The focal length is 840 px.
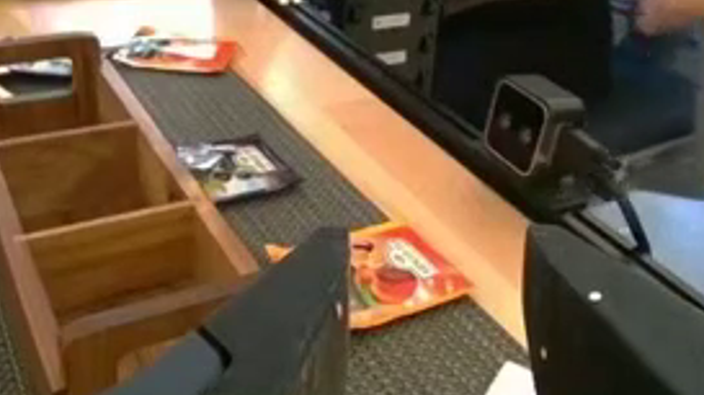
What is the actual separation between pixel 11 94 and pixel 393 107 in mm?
239

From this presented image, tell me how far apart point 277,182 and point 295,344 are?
0.38 meters

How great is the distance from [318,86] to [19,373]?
307 millimetres

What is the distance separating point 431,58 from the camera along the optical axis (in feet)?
3.11

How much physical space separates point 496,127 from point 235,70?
206 mm

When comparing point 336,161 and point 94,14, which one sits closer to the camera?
point 336,161

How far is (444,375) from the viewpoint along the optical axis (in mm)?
335

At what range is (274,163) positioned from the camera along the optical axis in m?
0.47

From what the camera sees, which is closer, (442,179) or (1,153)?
(1,153)

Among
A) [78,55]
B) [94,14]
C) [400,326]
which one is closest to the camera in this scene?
[400,326]

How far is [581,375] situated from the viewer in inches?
3.46

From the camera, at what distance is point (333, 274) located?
0.286 feet

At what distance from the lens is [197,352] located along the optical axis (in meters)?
0.07

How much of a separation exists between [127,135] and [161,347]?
0.526 ft

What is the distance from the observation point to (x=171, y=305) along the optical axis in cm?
26.8

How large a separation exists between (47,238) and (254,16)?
40.6cm

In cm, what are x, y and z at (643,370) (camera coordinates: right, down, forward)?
(2.5, 1.5, 7.3)

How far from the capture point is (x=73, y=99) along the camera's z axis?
466mm

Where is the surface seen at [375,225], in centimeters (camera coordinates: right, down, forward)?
(1.2, 1.3, 42.6)

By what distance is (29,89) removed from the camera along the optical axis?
0.47 metres

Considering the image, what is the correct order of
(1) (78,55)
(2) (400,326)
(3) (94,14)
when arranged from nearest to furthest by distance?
(2) (400,326), (1) (78,55), (3) (94,14)

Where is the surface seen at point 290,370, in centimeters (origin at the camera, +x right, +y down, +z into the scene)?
(-0.5, 1.3, 6.8)

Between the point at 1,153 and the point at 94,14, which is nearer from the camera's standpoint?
the point at 1,153
